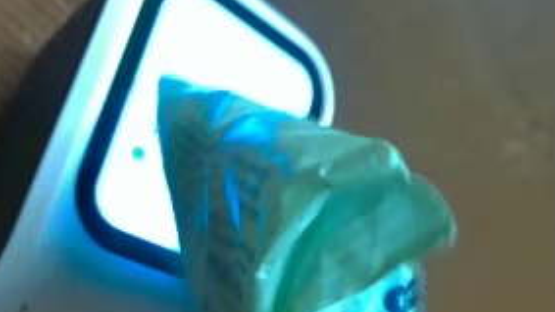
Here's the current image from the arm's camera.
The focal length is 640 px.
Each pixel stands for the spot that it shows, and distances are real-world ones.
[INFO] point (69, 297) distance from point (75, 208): 0.8 inches
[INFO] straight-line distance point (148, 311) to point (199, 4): 3.4 inches
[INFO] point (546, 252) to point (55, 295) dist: 9.7 inches
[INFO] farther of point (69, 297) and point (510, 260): point (510, 260)
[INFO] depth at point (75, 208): 6.0 inches
